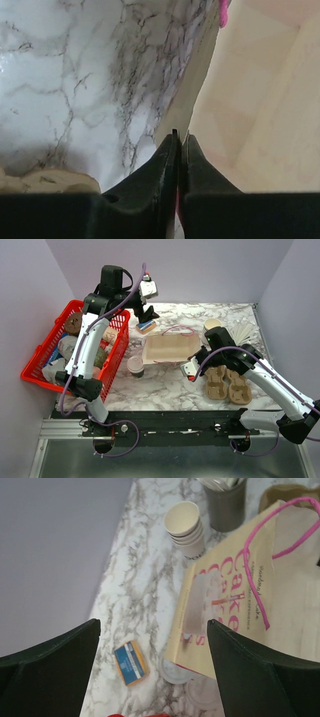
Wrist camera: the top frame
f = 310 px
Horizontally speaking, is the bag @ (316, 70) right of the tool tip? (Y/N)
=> Y.
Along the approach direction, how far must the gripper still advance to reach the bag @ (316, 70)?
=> Close to 0.129 m.
